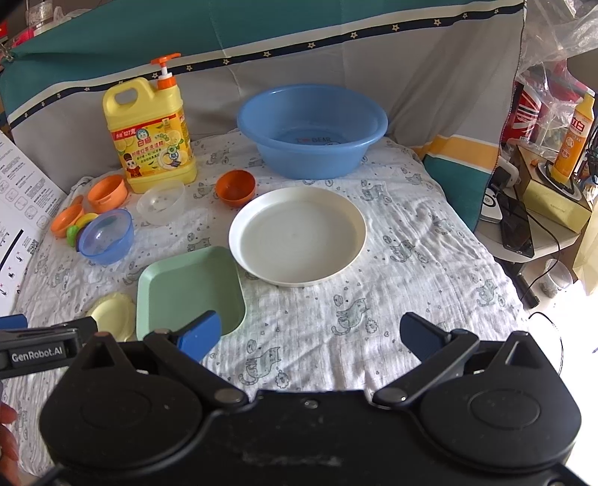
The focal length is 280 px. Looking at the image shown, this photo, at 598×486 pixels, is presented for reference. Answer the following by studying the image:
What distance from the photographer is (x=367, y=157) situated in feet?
1.751

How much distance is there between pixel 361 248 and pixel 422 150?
40.4 cm

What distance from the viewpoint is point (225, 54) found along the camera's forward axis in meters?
0.462

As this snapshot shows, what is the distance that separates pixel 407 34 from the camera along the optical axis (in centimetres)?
42.6

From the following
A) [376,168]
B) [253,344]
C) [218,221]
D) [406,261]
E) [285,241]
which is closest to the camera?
[253,344]

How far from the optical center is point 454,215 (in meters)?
0.433

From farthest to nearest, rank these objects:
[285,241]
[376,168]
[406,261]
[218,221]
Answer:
[376,168] → [218,221] → [285,241] → [406,261]

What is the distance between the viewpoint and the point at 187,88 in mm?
512

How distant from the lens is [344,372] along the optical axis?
0.857 feet

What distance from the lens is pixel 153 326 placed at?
0.295m

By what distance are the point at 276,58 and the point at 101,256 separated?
49.8cm

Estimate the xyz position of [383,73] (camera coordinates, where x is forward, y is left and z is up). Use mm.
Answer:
(505, -161, 379)

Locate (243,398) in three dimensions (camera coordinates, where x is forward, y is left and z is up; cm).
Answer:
(5.4, 1.5, -3.4)

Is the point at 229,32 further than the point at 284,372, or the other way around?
the point at 229,32

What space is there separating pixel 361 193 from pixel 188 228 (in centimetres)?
29.2

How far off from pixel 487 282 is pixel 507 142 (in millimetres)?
568

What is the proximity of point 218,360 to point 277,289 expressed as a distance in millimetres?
112

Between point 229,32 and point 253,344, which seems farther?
point 229,32

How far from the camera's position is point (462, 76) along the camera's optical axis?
1.512 ft

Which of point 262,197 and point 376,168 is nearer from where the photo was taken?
point 262,197

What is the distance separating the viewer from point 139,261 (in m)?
0.365

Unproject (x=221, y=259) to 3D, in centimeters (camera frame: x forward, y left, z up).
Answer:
(36.5, 11.9, -1.7)

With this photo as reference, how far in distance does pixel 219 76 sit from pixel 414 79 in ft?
1.421
